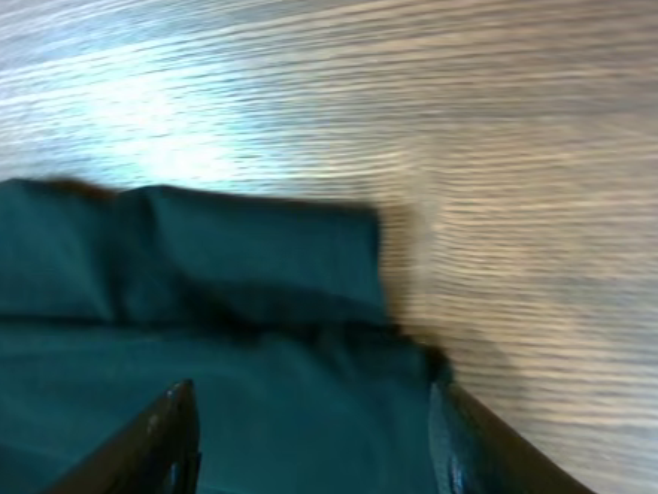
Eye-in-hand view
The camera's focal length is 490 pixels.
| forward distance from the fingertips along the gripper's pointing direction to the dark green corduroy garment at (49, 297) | 4.9 inches |
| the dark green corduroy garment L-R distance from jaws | 5.3 inches to the left |
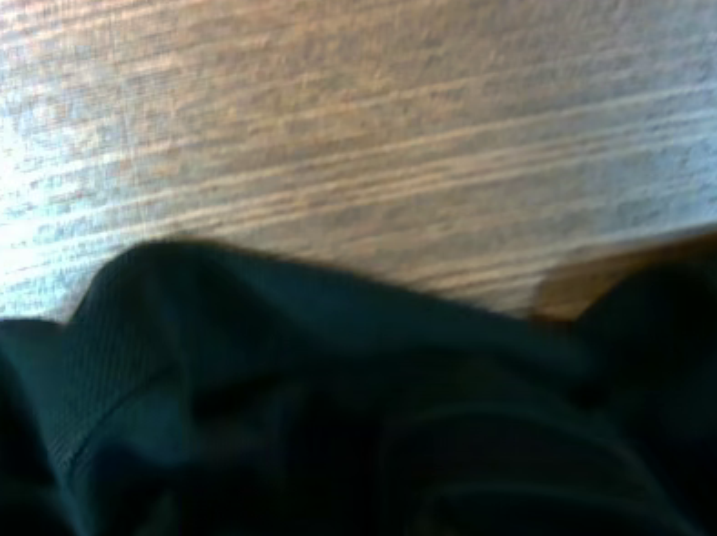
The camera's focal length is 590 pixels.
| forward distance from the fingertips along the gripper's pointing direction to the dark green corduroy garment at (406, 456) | 0.5 inches |
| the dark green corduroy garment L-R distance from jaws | 0.8 inches to the right |
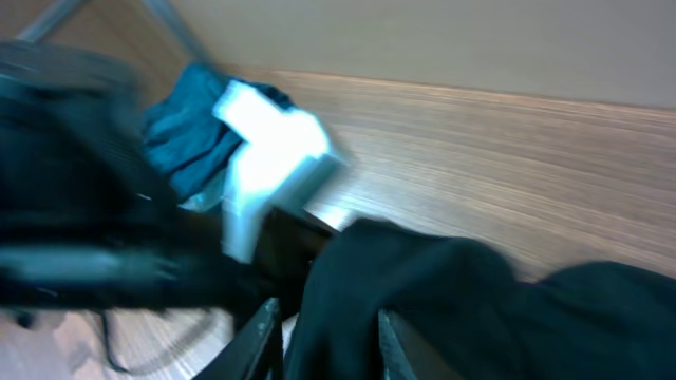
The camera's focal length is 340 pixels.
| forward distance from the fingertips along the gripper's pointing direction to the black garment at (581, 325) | 5.7 inches |
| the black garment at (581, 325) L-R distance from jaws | 8.2 inches to the right |
